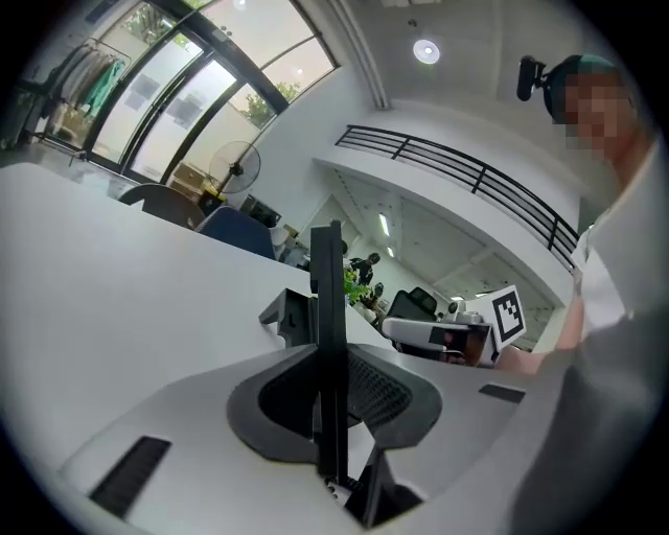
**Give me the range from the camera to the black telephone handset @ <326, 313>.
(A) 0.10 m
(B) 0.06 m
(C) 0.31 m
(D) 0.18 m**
A

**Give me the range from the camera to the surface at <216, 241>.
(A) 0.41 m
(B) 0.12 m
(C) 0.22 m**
A

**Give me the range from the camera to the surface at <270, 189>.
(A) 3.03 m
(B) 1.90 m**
A

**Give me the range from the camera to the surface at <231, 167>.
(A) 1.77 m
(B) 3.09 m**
A

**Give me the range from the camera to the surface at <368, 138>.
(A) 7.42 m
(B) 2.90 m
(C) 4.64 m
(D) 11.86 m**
B

